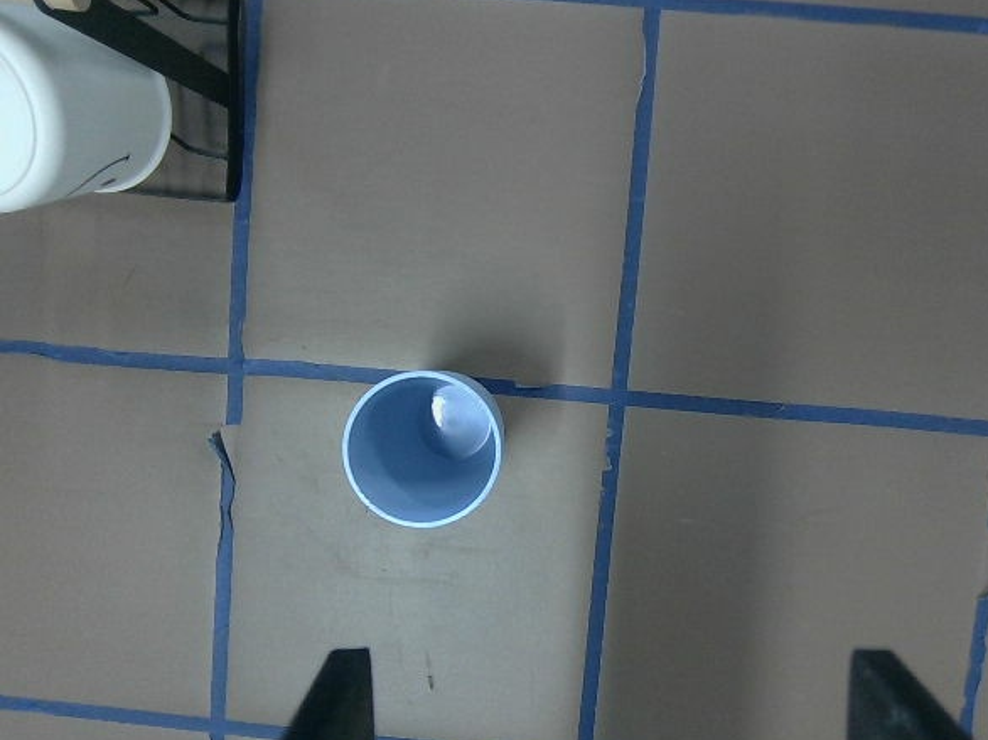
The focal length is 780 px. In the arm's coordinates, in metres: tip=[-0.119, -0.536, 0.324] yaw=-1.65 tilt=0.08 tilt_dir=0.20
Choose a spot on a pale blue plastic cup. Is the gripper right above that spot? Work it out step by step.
Pale blue plastic cup: pixel (422, 444)
Going straight down, the gripper lands at: (580, 459)
Gap right in the image ≈ -0.097 m
Gap up in the image ≈ 0.013 m
Image right, in the arm's axes = (cos(yaw), sin(yaw)) = (cos(-1.65), sin(-1.65)) = (-0.079, -0.997)
Image up, in the arm's axes = (-sin(yaw), cos(yaw)) = (0.997, -0.079)
Move = gap right × image right + gap up × image up = -0.097 × (-0.079, -0.997) + 0.013 × (0.997, -0.079) = (0.021, 0.096) m
New position = tip + move = (-0.119, -0.536) + (0.021, 0.096) = (-0.098, -0.440) m
Length of the move = √(0.021² + 0.096²) = 0.098 m
Lined up (within 0.02 m)? 0.098 ≥ 0.02, so no
